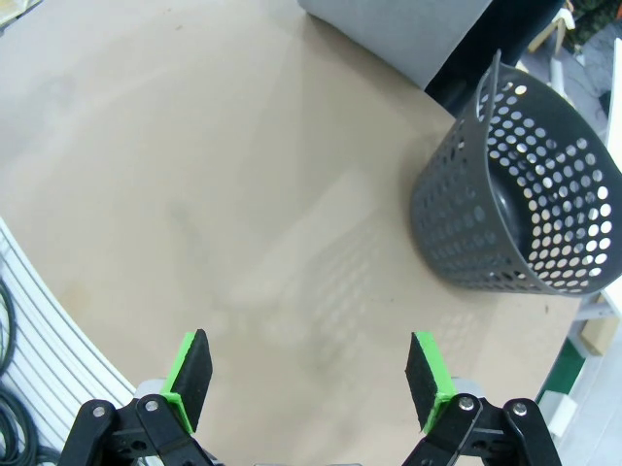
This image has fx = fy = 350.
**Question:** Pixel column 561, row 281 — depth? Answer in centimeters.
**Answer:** 35.5 centimeters

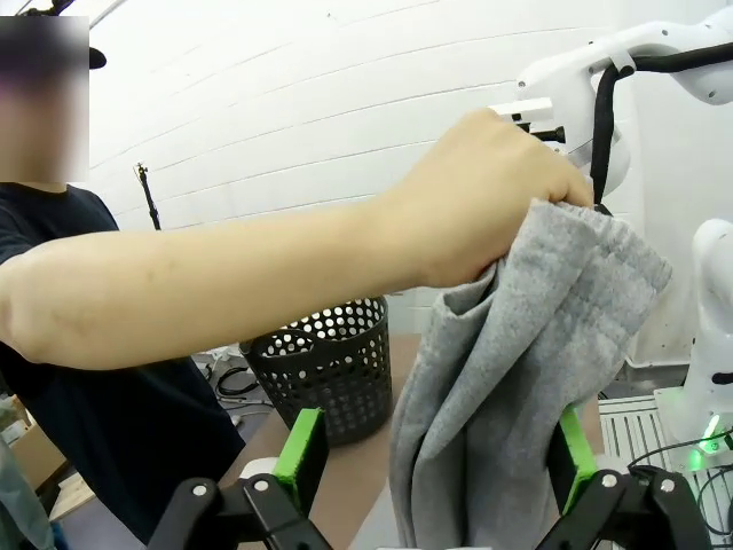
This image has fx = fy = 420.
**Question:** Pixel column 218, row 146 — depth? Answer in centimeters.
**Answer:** 196.3 centimeters

